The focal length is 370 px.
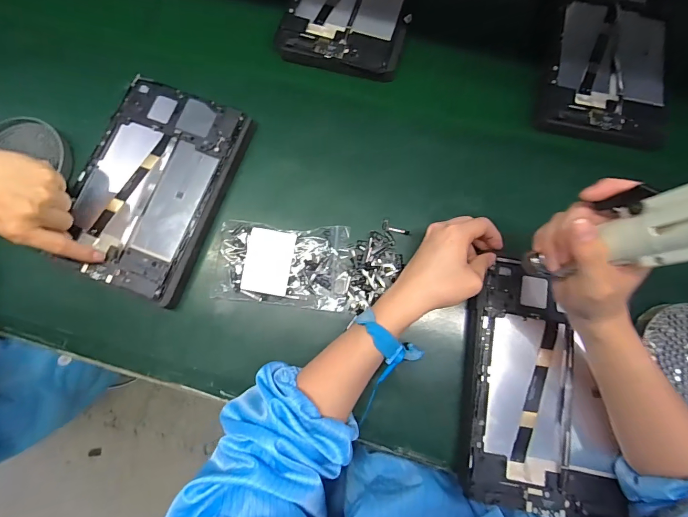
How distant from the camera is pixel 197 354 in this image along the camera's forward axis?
41.9cm

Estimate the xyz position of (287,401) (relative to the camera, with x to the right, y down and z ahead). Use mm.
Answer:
(-51, 124, 337)

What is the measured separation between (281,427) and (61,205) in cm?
31.7

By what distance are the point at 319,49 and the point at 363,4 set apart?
0.09 metres

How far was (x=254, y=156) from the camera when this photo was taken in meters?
0.46

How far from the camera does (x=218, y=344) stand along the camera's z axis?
16.49 inches

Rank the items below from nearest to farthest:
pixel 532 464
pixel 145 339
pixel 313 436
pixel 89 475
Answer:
pixel 313 436, pixel 532 464, pixel 145 339, pixel 89 475

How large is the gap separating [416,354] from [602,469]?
0.696 ft

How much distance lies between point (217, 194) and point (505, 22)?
1.507 feet

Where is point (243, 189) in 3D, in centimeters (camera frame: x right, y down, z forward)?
(-12.3, -8.5, 45.2)

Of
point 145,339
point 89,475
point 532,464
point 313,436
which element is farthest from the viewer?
point 89,475

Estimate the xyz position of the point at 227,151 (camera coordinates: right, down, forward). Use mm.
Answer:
(-139, -128, 434)

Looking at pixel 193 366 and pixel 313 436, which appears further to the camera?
pixel 193 366

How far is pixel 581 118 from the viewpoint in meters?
0.45

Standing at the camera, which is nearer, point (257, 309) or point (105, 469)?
point (257, 309)

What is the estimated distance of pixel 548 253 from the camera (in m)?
0.31

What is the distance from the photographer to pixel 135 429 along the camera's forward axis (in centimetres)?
108.8

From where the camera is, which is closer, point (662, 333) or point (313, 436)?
point (313, 436)

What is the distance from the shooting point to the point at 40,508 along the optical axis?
1063 millimetres

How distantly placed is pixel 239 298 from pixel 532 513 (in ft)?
1.18

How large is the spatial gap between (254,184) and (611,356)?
401 millimetres

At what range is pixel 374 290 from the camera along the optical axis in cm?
42.9

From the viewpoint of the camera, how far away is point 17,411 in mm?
627
